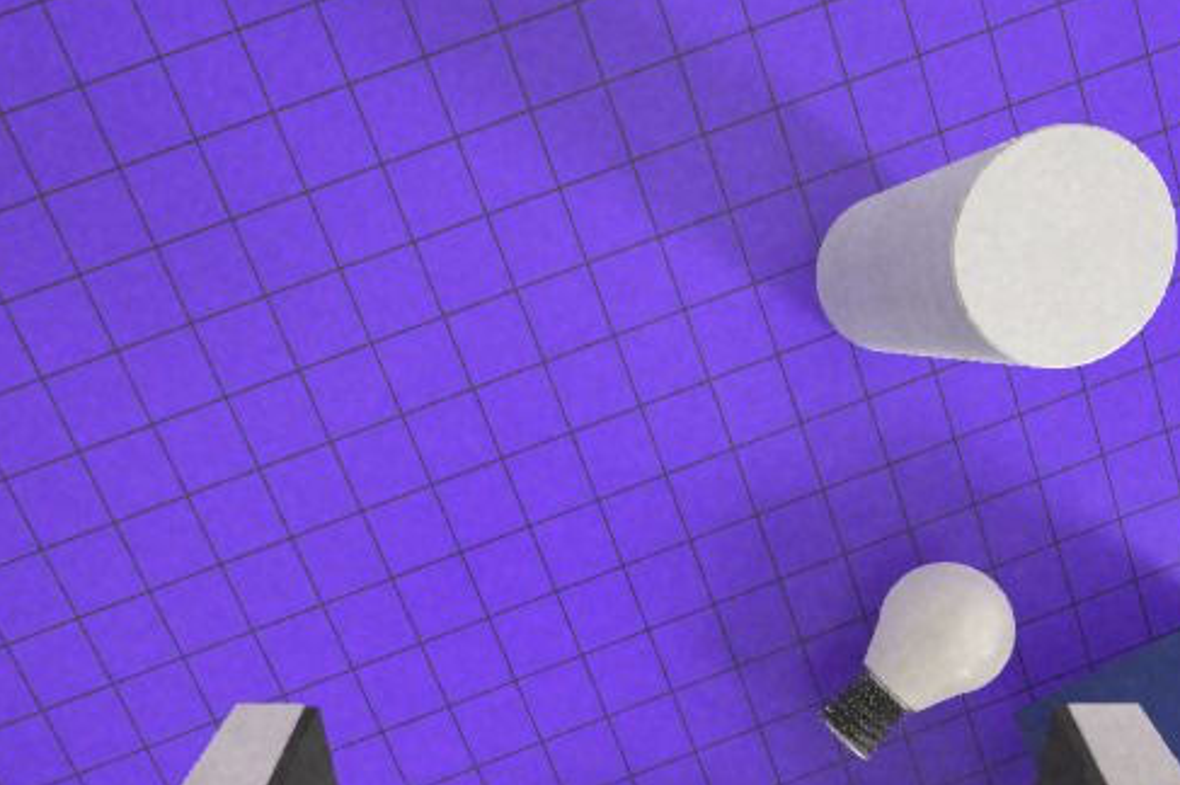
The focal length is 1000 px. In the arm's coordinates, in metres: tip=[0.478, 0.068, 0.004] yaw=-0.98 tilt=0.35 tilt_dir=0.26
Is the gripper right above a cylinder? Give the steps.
Cylinder: pixel (1006, 253)
Going straight down, the gripper lands at: (643, 608)
Gap right in the picture ≈ 0.036 m
Gap up in the picture ≈ 0.057 m
Picture right, in the arm's axes = (cos(yaw), sin(yaw)) = (cos(-0.98), sin(-0.98)) = (0.557, -0.830)
Picture up, in the arm's axes = (-sin(yaw), cos(yaw)) = (0.830, 0.557)
Move = gap right × picture right + gap up × picture up = 0.036 × (0.557, -0.830) + 0.057 × (0.830, 0.557) = (0.067, 0.002) m
New position = tip + move = (0.478, 0.068) + (0.067, 0.002) = (0.545, 0.070) m
Length of the move = √(0.067² + 0.002²) = 0.067 m
Lined up (within 0.02 m)? 0.067 ≥ 0.02, so no
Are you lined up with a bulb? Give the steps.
Bulb: pixel (924, 652)
Going straight down, the gripper lands at: (643, 608)
Gap right in the picture ≈ 0.044 m
Gap up in the picture ≈ -0.003 m
Picture right, in the arm's axes = (cos(yaw), sin(yaw)) = (cos(-0.98), sin(-0.98)) = (0.557, -0.830)
Picture up, in the arm's axes = (-sin(yaw), cos(yaw)) = (0.830, 0.557)
Move = gap right × picture right + gap up × picture up = 0.044 × (0.557, -0.830) + (-0.003) × (0.830, 0.557) = (0.022, -0.038) m
New position = tip + move = (0.478, 0.068) + (0.022, -0.038) = (0.500, 0.030) m
Length of the move = √(0.022² + (-0.038)²) = 0.044 m
Lined up (within 0.02 m)? 0.044 ≥ 0.02, so no
